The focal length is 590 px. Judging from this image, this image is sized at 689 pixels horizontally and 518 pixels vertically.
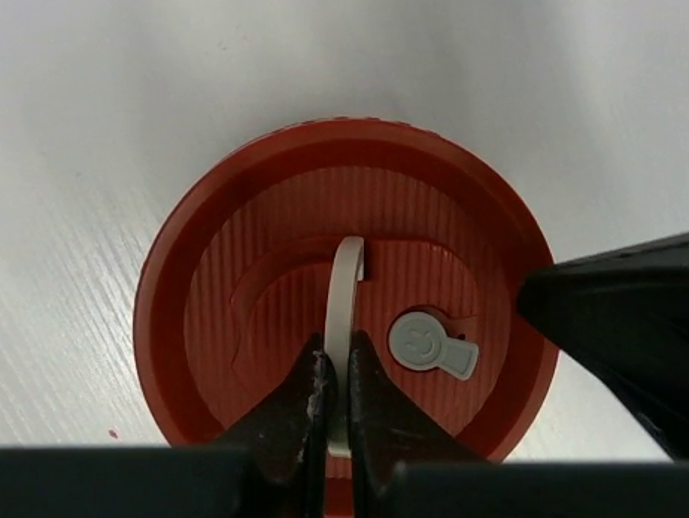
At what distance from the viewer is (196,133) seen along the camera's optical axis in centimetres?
20.4

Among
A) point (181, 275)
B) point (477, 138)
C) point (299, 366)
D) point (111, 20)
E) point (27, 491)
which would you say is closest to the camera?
point (27, 491)

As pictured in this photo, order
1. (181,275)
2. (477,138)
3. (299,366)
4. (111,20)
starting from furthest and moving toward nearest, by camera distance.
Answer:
(477,138) > (111,20) > (181,275) > (299,366)

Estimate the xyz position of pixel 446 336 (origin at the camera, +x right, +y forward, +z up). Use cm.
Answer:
(2.7, 15.7, -2.1)

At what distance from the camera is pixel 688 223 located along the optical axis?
9.12 inches

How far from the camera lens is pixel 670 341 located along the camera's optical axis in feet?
0.376

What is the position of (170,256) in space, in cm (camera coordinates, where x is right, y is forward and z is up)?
(-4.4, 14.6, 0.1)

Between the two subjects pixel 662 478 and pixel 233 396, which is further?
pixel 233 396

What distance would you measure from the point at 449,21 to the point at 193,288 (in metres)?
0.132

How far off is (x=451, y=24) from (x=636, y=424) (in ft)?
0.584

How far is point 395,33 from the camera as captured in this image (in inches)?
8.16

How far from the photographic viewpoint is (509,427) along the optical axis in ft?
0.525

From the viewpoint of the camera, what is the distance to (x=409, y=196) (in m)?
0.154

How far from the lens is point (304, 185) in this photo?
152mm

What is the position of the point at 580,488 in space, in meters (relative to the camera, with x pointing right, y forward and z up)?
(0.014, 0.033, -0.013)

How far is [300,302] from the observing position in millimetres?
154

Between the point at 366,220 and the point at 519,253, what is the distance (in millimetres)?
43

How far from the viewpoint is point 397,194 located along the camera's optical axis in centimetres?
15.4

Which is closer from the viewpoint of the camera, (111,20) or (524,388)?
(524,388)

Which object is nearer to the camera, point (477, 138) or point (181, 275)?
point (181, 275)

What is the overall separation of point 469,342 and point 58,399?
0.499 ft

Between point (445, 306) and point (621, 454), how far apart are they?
0.143 m

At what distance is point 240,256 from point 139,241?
0.071m
